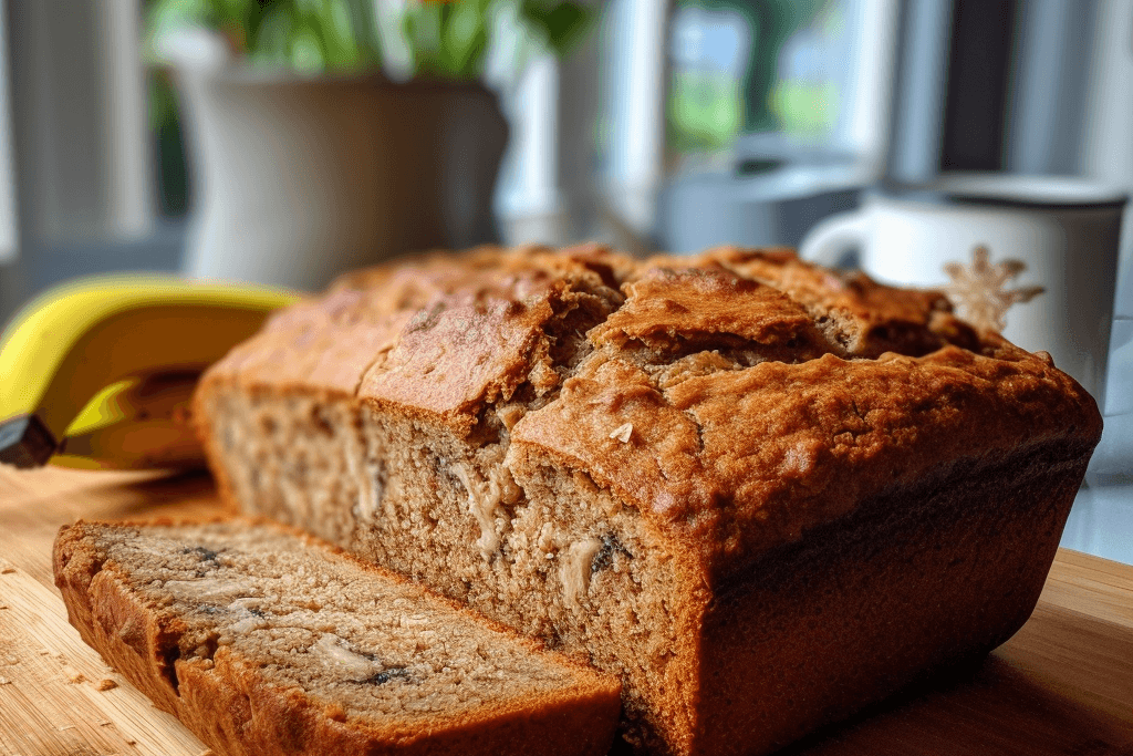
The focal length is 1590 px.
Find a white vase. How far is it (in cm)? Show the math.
Pixel: (332, 172)
Edges: (194, 183), (500, 157)
Size in the image = sqrt((500 - 194)^2 + (183 - 157)^2) = 307 px
Physical size: about 13.9 cm
Distance from the camera = focal length * physical size / size in the image = 1590 * 13.9 / 307 = 72.0 cm
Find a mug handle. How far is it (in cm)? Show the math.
Pixel: (835, 237)
Edges: (800, 256), (868, 218)
Size in the image = sqrt((868 - 800)^2 + (256 - 218)^2) = 78 px
Physical size: about 2.9 cm
Distance from the camera = focal length * physical size / size in the image = 1590 * 2.9 / 78 = 59.1 cm
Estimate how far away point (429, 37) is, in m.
0.778
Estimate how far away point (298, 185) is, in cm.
71.8
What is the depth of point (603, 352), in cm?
44.1
